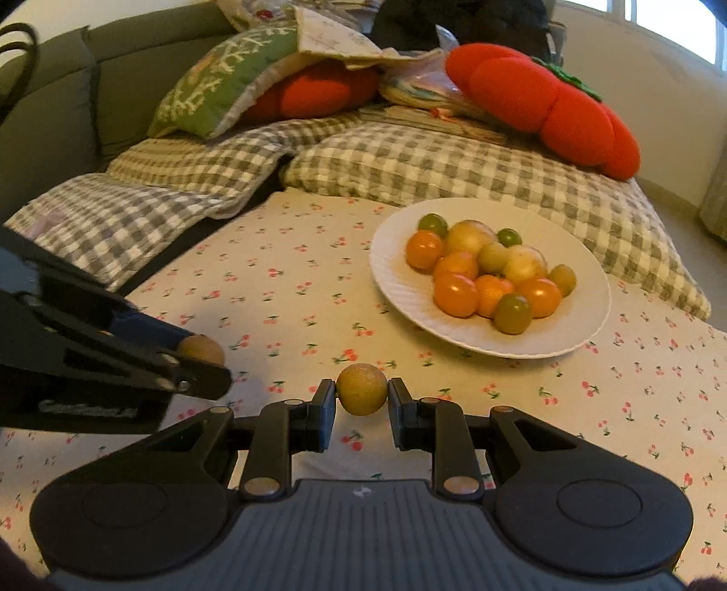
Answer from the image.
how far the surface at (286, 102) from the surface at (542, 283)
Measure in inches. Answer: Around 21.3in, point to point.
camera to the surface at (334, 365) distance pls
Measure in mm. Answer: Close to 247mm.
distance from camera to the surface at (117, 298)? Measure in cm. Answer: The depth is 13.3cm.
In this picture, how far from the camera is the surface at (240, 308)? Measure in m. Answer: It's 0.293m away.
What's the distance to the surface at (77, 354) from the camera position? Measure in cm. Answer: Roughly 7.1cm from the viewpoint.
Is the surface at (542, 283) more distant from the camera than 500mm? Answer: Nope
